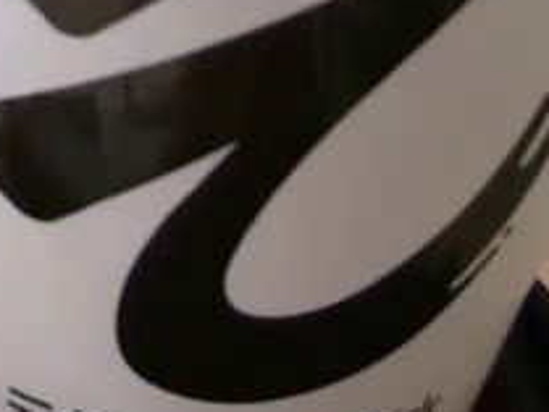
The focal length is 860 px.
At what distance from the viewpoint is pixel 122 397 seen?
0.229ft

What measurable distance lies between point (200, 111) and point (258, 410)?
0.028 meters

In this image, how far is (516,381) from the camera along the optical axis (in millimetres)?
91

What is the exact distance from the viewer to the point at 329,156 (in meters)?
0.059

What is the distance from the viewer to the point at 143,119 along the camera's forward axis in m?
0.055

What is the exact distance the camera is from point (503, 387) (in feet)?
0.301

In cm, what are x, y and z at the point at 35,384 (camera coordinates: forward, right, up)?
(7.1, -2.1, -1.5)

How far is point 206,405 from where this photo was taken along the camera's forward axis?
0.070m

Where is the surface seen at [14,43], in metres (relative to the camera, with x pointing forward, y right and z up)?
(0.053, -0.017, 0.010)

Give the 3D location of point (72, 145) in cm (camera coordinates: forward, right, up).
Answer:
(5.7, -1.4, 0.4)

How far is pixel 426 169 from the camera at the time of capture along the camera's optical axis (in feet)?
0.202

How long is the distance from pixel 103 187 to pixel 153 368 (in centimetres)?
1.7

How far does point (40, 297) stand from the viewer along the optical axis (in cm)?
6.5

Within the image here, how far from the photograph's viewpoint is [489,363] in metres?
0.087

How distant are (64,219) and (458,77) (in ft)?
0.092

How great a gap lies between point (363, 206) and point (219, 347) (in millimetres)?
16
